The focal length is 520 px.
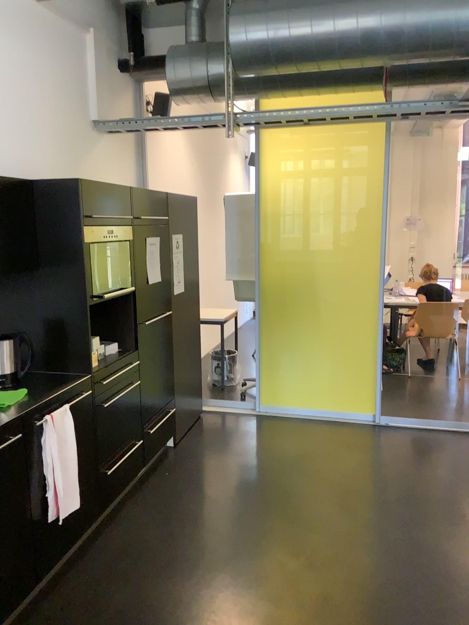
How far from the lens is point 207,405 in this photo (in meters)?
4.60

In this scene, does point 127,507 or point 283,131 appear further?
point 283,131

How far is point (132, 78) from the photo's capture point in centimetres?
431

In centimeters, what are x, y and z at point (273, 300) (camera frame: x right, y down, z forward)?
(34, -5, 442)

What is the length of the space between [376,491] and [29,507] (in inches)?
80.3

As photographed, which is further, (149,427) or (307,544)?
(149,427)

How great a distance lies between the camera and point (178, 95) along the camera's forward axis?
12.5 feet

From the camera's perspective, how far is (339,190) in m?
4.15

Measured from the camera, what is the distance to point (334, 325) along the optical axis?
434 centimetres

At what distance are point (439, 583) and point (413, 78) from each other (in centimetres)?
291

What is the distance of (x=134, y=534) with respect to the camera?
2.77 m

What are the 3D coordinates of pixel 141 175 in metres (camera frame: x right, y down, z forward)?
(-0.80, -1.13, 4.50)

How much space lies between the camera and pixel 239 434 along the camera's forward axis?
4.10 meters

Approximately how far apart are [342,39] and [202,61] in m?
1.19

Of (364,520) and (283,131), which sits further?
(283,131)

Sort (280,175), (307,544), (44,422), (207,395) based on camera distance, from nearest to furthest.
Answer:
(44,422) → (307,544) → (280,175) → (207,395)

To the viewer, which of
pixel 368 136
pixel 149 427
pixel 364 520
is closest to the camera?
pixel 364 520

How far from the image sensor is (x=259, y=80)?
3537 millimetres

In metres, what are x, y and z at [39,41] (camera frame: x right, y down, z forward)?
(-1.18, -1.60, 3.13)

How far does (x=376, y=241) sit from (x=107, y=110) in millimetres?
2363

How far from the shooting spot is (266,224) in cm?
434

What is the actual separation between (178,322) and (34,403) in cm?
167

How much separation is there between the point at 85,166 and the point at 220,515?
2.49 m
